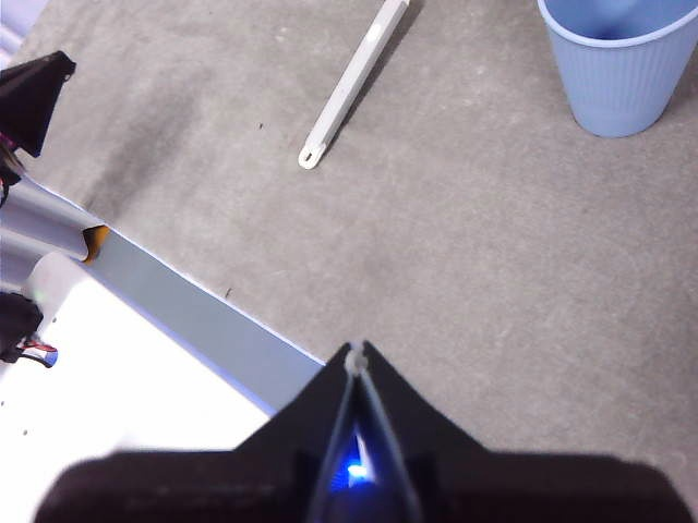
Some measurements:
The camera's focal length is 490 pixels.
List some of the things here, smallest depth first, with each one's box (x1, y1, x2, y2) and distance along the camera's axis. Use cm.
blue plastic trash bin: [538, 0, 698, 137], 23.4 cm
white plastic strip: [299, 0, 409, 169], 40.2 cm

